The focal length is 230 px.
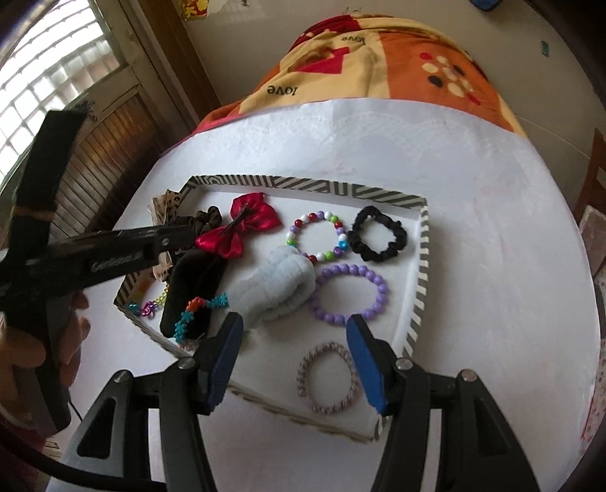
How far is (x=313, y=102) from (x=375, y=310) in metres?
0.31

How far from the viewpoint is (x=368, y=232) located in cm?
23.7

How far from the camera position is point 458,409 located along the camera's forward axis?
50 mm

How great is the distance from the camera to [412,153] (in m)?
0.24

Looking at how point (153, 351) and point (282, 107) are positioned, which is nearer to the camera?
point (153, 351)

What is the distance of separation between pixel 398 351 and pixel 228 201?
11.05 inches

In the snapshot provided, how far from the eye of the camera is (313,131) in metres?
0.29

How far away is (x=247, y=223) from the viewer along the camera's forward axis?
268 mm

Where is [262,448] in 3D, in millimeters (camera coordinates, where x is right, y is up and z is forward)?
(-26, -168, 154)

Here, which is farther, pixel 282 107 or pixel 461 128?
pixel 282 107

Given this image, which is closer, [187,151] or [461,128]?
[461,128]

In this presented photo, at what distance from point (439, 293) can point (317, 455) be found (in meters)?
0.18

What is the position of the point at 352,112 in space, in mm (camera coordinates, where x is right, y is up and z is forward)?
(85, 204, 271)

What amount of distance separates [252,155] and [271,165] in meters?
0.04

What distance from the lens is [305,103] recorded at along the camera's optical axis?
12.02 inches

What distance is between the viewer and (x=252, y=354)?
7.98 inches

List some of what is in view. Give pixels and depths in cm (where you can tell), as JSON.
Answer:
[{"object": "red bow", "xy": [242, 227], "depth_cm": 26.5}, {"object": "striped tray", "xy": [420, 273], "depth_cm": 17.8}, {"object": "pale blue fluffy band", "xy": [280, 284]}, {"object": "black band", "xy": [189, 288]}, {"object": "braided pink-grey hair tie", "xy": [303, 379]}, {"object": "white lace-edged cloth", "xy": [492, 265]}]

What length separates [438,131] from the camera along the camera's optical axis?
232 millimetres
